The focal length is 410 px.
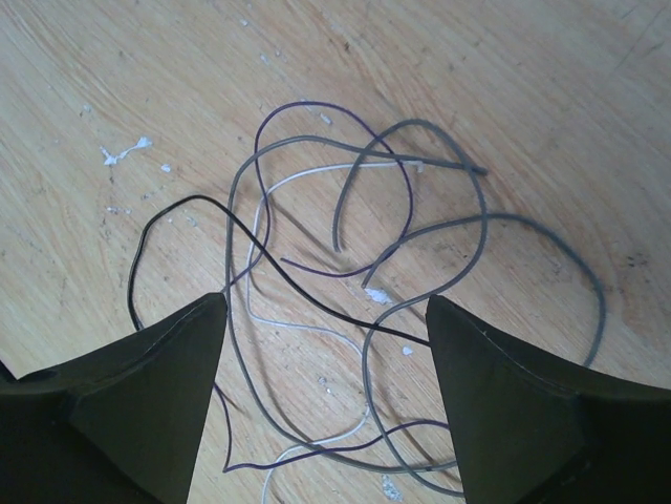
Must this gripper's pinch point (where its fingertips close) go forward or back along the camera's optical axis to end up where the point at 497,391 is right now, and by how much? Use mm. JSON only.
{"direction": "back", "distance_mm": 61}

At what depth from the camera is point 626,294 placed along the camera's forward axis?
0.205 metres

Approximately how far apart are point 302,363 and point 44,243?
210mm

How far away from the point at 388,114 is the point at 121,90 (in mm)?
180

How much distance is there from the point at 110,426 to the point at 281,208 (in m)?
0.187

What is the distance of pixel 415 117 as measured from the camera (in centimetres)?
22.5

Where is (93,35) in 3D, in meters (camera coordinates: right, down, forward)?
(-0.164, -0.148, 0.274)

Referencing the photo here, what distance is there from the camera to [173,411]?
0.325 feet

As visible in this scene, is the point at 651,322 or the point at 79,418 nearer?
the point at 79,418

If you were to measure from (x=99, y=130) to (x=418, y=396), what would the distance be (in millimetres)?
270

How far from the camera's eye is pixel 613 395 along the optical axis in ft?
0.201

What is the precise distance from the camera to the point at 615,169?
0.664 feet

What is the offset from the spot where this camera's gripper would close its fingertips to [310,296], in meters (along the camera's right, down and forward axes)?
(-0.010, 0.006, 0.082)

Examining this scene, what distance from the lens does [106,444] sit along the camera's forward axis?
0.228ft

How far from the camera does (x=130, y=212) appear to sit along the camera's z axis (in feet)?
0.904

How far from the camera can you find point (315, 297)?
24.7 cm

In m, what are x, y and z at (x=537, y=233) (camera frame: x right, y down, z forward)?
(0.104, -0.011, 0.213)

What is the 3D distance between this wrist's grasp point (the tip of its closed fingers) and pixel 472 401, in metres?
0.063

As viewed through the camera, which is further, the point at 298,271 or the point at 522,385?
the point at 298,271

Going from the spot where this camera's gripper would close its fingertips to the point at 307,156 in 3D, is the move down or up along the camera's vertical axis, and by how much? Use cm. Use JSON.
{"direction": "up", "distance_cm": 7.5}

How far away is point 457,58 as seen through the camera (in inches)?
8.58

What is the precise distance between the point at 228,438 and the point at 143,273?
123 mm

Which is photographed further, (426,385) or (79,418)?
(426,385)

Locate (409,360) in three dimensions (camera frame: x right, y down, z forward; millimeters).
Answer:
(41, 60, 235)

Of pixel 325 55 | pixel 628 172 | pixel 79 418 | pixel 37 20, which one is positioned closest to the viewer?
pixel 79 418

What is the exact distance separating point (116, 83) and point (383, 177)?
191 mm

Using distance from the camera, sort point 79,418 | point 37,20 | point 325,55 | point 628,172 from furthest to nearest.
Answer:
point 37,20
point 325,55
point 628,172
point 79,418
